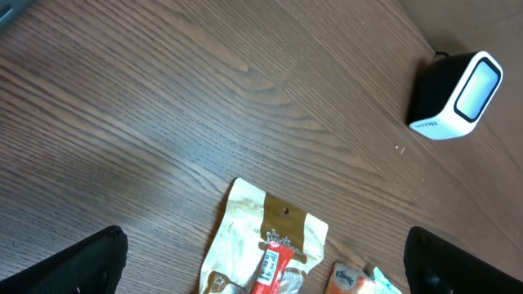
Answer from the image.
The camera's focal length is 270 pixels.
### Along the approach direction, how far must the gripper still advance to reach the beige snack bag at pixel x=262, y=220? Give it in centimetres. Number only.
15.1

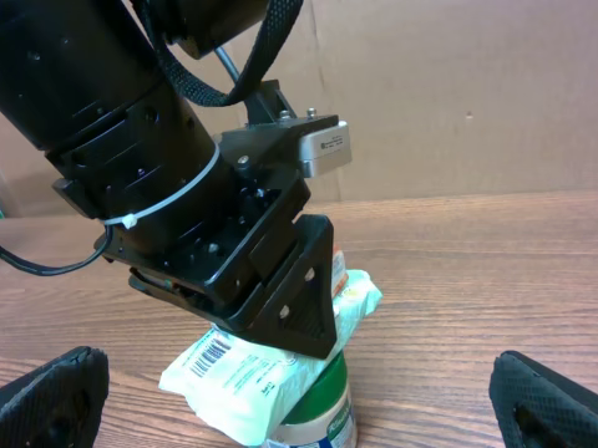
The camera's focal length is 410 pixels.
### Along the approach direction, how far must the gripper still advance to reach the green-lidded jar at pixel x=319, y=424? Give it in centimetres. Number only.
8.9

